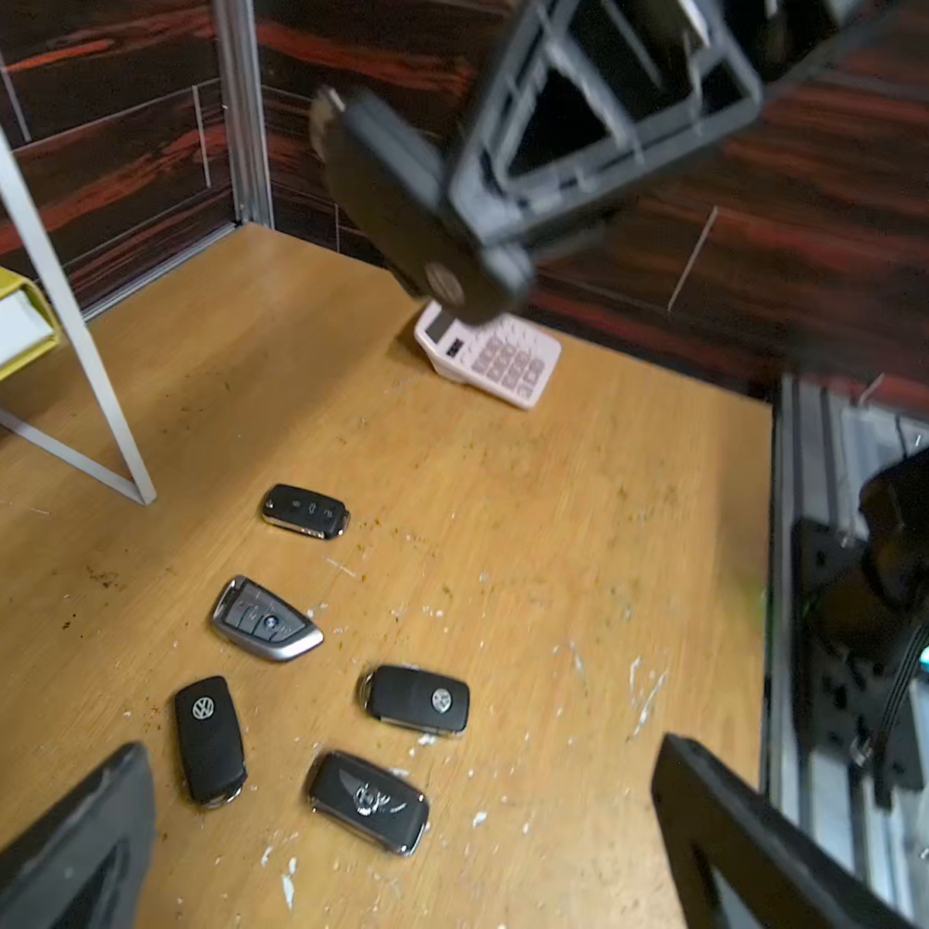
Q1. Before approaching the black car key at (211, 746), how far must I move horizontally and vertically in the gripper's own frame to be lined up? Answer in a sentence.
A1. Go 10.9 cm to the left and 18.3 cm down.

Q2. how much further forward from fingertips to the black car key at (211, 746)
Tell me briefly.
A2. Still 14.0 cm.

